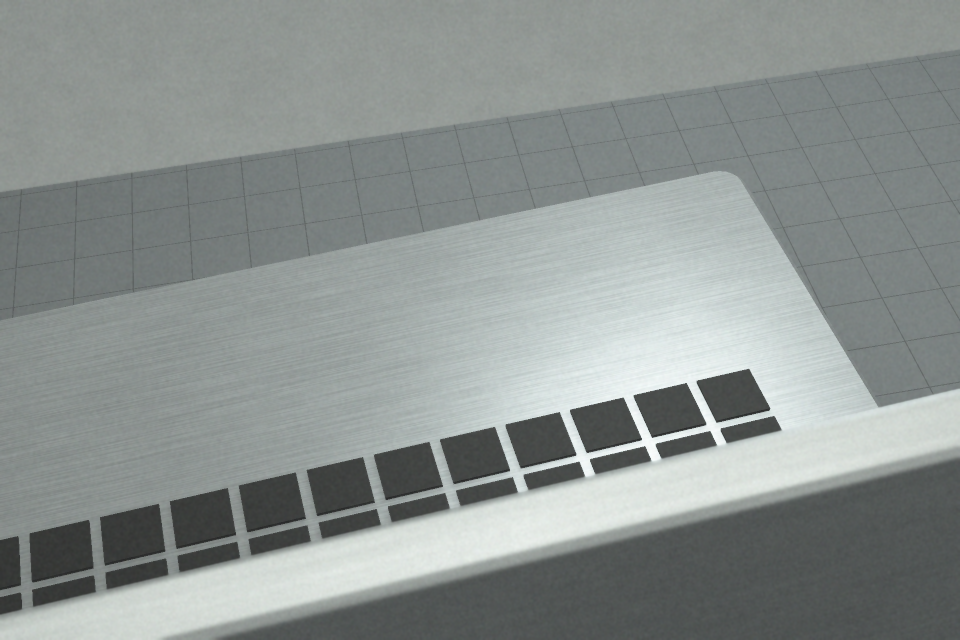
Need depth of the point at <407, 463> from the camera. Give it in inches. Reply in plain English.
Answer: Around 16.4 inches.
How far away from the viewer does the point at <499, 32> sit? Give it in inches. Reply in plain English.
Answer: Around 72.0 inches.
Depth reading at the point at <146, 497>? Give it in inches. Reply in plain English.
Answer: That's 16.3 inches.
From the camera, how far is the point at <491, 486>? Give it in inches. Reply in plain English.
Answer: About 16.1 inches.
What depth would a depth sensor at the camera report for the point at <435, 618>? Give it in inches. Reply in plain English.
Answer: Somewhere near 6.6 inches.
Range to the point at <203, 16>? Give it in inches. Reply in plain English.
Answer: Approximately 74.3 inches.
